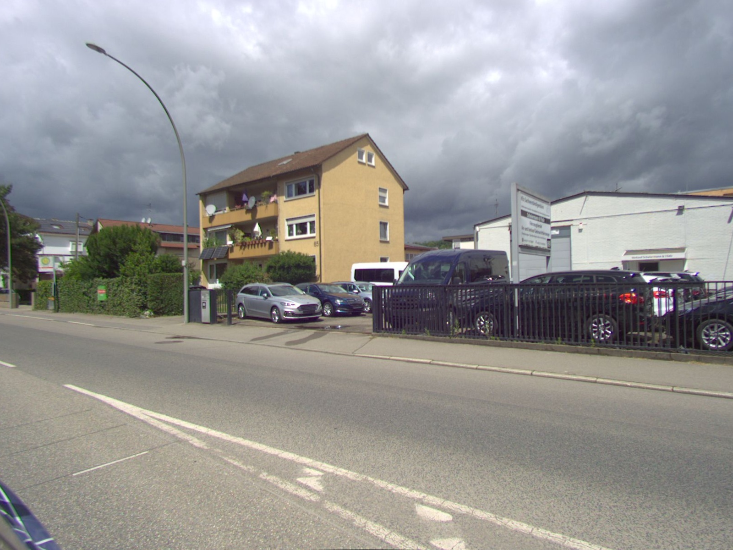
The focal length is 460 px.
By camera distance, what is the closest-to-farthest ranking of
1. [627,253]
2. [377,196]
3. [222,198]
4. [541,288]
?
[541,288]
[627,253]
[377,196]
[222,198]

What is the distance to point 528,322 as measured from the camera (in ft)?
33.2

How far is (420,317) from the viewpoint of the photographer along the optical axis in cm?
1176

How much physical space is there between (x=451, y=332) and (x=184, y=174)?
13219 millimetres

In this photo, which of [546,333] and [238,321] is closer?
[546,333]

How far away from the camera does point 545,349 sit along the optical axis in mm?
9621

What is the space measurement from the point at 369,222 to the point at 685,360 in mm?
27452

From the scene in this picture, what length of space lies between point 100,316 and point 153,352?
16.2 meters

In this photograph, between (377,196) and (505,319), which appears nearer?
(505,319)

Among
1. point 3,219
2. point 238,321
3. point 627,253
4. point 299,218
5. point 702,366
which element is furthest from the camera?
point 3,219

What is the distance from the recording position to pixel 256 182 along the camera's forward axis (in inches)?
1353

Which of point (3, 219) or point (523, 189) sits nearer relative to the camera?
point (523, 189)

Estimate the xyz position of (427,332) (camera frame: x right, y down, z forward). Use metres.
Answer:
(1.56, 1.43, 11.61)

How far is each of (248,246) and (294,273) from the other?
8118 mm

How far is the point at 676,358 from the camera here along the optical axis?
8.14 metres

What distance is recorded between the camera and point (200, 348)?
452 inches

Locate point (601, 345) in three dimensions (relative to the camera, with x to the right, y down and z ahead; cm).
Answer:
(491, 144, 951)

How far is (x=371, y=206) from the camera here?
34769 millimetres

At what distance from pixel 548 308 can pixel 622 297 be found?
5.22 feet

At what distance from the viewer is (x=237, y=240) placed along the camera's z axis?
35456mm

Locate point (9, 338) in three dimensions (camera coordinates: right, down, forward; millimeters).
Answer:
(-11037, 1898, 14209)

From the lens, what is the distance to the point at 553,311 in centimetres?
983

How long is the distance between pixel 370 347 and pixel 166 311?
1508 cm
